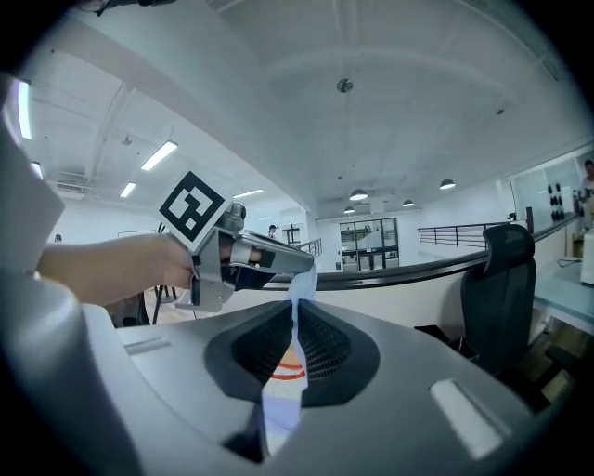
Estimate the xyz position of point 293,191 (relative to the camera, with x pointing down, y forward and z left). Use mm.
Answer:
(-883, 2937, 48)

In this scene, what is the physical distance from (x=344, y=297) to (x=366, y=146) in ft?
13.894

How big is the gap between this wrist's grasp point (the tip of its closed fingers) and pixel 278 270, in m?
0.054

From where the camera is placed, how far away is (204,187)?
12.9 centimetres

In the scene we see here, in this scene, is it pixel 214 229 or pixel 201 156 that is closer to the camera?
pixel 214 229

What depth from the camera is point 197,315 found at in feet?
2.256

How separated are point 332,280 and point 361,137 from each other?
12.625ft

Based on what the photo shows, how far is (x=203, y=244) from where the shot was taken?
127mm

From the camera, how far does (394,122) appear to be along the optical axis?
233.7cm

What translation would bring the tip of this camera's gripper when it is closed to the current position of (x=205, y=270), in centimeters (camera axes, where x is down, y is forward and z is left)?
(-1.3, 2.6, 8.9)

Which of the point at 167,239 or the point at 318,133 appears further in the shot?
the point at 318,133

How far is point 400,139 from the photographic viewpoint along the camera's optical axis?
2883 mm

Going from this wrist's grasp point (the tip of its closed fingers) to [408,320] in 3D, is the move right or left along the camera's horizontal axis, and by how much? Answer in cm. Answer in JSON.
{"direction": "right", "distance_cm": 45.6}

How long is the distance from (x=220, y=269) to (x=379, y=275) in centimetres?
58.4

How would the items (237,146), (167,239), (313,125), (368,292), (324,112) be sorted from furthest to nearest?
(313,125) → (324,112) → (237,146) → (368,292) → (167,239)

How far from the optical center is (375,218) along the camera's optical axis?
666.7cm

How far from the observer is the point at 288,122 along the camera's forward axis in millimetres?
2499

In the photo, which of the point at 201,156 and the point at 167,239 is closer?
the point at 167,239

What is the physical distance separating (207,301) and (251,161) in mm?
1820

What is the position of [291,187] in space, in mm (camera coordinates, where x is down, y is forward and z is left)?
(-903, 2747, 83)

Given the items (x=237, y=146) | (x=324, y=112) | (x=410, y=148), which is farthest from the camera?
(x=410, y=148)

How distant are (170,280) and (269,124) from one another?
2360 mm

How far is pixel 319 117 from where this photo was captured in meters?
2.426

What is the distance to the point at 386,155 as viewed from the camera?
3633 mm

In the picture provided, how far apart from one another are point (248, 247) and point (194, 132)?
12.717 ft

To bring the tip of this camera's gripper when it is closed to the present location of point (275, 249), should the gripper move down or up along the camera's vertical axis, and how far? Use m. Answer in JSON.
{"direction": "up", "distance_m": 0.034}

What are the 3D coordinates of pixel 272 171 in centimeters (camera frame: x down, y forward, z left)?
(-89.3, 195.8, 34.7)
